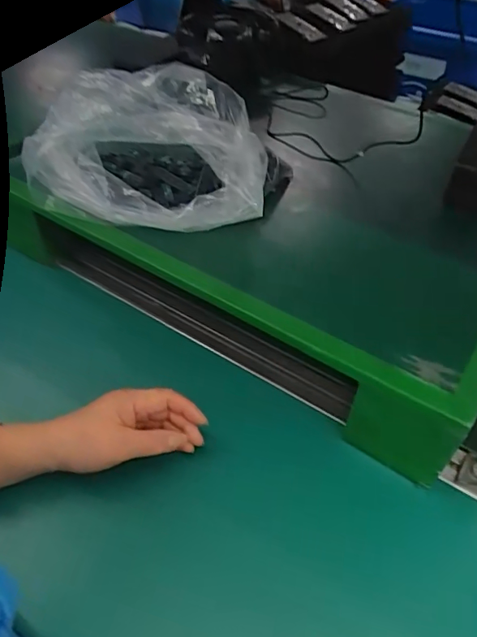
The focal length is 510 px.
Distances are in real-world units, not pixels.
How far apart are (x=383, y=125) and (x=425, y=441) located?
0.546 m

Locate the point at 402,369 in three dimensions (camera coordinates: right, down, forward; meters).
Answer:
(0.137, 0.042, 0.425)

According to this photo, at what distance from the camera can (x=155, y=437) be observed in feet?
1.477

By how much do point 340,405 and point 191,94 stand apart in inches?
14.43

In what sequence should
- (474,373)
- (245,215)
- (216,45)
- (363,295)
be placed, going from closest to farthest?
(474,373) < (245,215) < (363,295) < (216,45)

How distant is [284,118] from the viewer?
78.8cm

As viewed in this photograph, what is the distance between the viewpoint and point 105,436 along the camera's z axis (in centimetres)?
44.1

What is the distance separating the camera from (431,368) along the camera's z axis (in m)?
0.421

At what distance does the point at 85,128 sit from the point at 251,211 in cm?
18.6

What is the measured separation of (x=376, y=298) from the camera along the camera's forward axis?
692 millimetres

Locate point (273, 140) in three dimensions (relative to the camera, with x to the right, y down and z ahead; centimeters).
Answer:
(4.9, -24.6, 70.9)

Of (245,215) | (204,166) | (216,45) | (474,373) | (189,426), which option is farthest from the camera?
(216,45)

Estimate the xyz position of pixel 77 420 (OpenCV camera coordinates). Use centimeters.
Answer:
(-14.1, 8.9, 44.7)

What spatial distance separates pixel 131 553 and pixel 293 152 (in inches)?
20.79

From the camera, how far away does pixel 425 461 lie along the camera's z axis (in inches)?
17.19

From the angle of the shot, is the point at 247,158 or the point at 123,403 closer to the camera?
the point at 123,403

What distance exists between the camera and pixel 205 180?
0.588m

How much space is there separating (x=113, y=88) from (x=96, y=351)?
0.909ft

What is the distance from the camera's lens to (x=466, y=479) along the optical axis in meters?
0.458

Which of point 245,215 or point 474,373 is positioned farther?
point 245,215

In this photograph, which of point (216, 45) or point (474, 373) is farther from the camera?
point (216, 45)

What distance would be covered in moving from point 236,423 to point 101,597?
0.203 m

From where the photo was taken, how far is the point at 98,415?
44.7 cm
